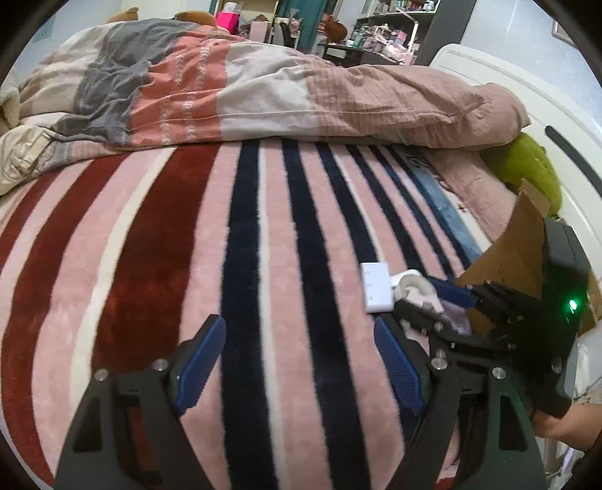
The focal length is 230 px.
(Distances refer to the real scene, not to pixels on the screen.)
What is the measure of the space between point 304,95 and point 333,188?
7.25 inches

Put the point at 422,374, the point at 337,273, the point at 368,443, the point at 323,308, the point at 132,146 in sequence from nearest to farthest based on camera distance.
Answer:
the point at 422,374
the point at 368,443
the point at 323,308
the point at 337,273
the point at 132,146

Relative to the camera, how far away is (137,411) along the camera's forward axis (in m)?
0.10

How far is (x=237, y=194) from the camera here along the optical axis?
0.851 ft

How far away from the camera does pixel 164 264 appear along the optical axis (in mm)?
179

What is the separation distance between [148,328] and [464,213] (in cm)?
56.6

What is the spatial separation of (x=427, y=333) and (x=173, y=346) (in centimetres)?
18.6

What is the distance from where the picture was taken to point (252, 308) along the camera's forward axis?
180mm

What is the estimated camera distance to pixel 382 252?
26.1 centimetres

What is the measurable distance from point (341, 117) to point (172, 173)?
0.30 metres

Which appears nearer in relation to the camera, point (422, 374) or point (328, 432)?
point (422, 374)

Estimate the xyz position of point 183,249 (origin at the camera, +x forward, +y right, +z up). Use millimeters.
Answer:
(194, -108, 5)

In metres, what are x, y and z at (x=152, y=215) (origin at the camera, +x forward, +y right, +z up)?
(0.206, -0.157, 0.042)

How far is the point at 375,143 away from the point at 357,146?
0.07 metres

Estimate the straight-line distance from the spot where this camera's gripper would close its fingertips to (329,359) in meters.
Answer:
0.07

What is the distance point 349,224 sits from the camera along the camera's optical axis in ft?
0.91

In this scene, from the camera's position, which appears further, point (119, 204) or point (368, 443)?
point (119, 204)

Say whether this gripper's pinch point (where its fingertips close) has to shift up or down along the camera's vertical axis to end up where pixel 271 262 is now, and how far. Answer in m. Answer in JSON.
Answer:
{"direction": "up", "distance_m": 0.027}

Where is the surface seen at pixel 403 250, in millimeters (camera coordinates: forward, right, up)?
(274, 132, 5)

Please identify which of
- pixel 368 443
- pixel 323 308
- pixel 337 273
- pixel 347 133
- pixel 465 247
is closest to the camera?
pixel 368 443

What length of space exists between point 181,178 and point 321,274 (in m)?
0.21

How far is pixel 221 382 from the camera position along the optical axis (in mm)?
137

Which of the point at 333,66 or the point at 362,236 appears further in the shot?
the point at 333,66

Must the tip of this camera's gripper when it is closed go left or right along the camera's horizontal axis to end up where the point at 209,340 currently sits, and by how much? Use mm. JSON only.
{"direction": "left", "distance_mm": 39}

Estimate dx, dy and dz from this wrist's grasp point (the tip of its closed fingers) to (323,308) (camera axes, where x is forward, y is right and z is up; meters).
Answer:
(0.066, 0.021, -0.012)

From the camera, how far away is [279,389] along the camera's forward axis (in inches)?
5.72

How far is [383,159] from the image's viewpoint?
0.45 metres
